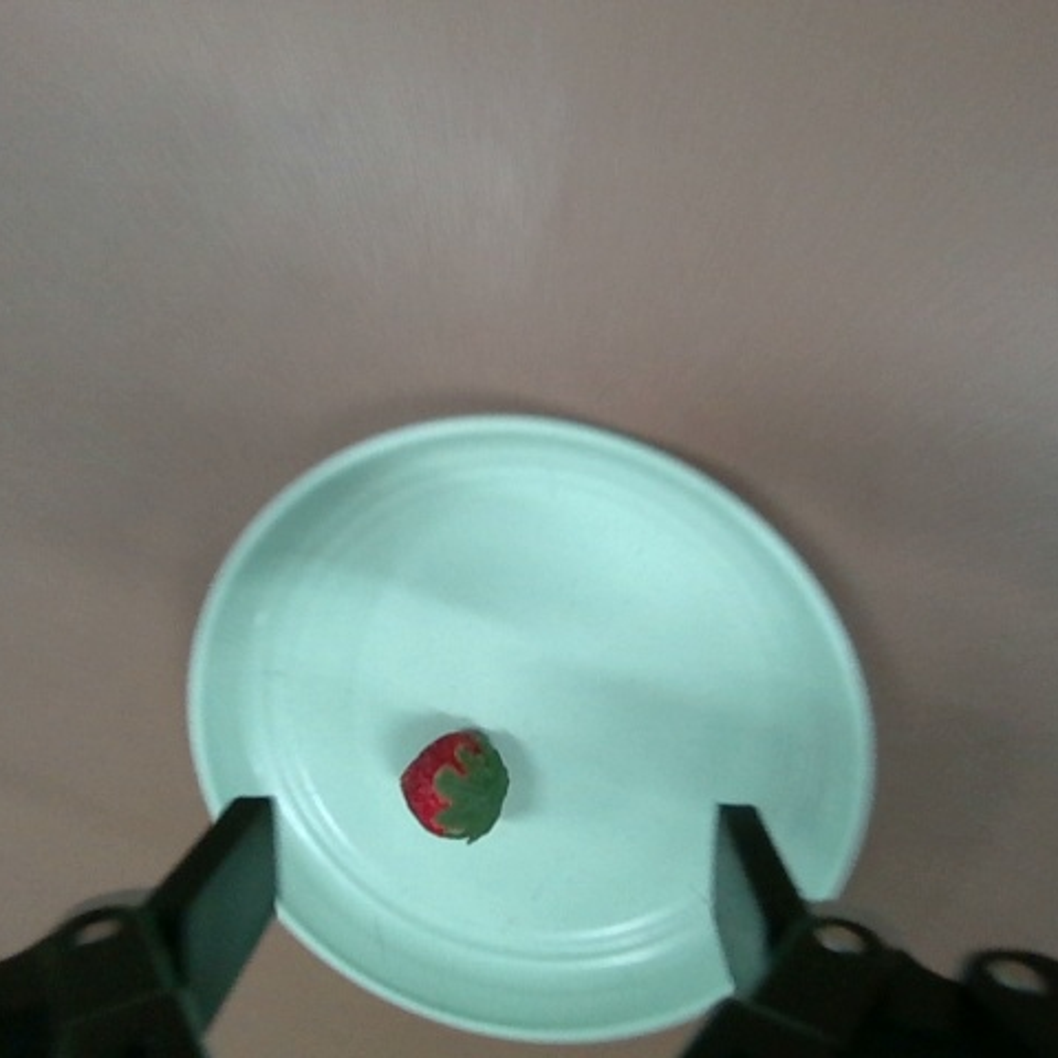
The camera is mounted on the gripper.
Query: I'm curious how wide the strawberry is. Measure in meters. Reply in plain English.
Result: Something like 0.030 meters.
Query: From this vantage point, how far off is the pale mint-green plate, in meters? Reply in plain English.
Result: Around 0.254 meters.
